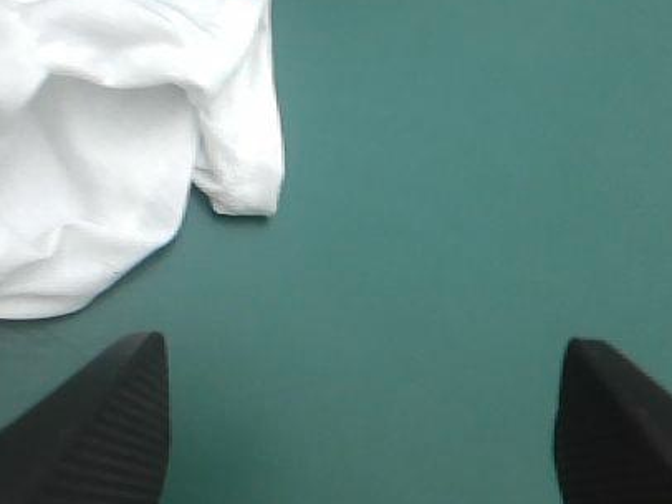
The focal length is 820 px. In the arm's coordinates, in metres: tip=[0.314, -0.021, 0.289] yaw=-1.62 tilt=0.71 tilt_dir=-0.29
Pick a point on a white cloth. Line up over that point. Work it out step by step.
White cloth: pixel (24, 133)
Going straight down, the gripper lands at: (243, 430)
Error right in the image ~ -0.090 m
Error up in the image ~ 0.104 m
Image right, in the arm's axes = (cos(yaw), sin(yaw)) = (cos(-1.62), sin(-1.62)) = (-0.049, -0.999)
Image up, in the arm's axes = (-sin(yaw), cos(yaw)) = (0.999, -0.049)
Move = error right * image right + error up * image up = -0.090 * (-0.049, -0.999) + 0.104 * (0.999, -0.049) = (0.108, 0.085) m
New position = tip + move = (0.314, -0.021) + (0.108, 0.085) = (0.422, 0.064) m
Length of the move = sqrt(0.108**2 + 0.085**2) = 0.137 m
Already lined up (within 0.02 m)? 0.137 >= 0.02, so no
